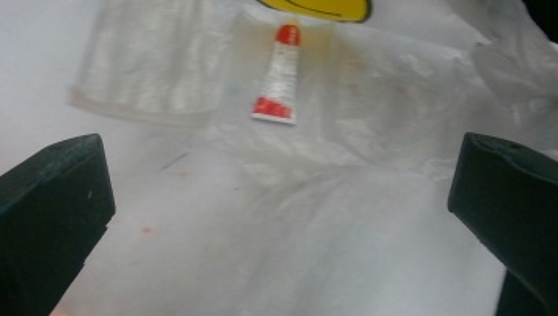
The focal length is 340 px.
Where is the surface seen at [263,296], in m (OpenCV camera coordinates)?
(-0.008, 0.073, 0.177)

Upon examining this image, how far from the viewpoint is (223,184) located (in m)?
0.219

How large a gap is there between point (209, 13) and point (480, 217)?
32.8 cm

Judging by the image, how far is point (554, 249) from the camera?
0.063 metres

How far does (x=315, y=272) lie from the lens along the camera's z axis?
0.190 meters

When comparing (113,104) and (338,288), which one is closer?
(338,288)

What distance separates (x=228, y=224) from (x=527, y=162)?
159mm

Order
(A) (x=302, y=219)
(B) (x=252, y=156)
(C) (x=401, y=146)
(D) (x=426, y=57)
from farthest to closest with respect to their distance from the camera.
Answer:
(D) (x=426, y=57) → (C) (x=401, y=146) → (B) (x=252, y=156) → (A) (x=302, y=219)

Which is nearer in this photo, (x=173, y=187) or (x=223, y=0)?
(x=173, y=187)

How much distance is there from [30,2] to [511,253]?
42.1 centimetres

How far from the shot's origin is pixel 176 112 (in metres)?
0.254

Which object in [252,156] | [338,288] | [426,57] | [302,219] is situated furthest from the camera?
[426,57]

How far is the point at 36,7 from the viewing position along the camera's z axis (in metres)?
0.321

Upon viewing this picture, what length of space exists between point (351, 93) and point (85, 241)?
261 millimetres

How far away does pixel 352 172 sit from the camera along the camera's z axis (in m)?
0.241

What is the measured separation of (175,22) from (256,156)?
0.585 ft

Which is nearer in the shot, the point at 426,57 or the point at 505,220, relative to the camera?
the point at 505,220

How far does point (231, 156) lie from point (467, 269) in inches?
6.38

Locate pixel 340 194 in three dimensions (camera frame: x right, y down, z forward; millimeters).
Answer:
(40, 24, 228)

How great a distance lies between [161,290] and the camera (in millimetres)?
171

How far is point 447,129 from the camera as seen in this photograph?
285mm

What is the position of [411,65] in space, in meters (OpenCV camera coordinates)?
(0.129, -0.091, 0.341)

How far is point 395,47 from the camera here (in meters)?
0.359
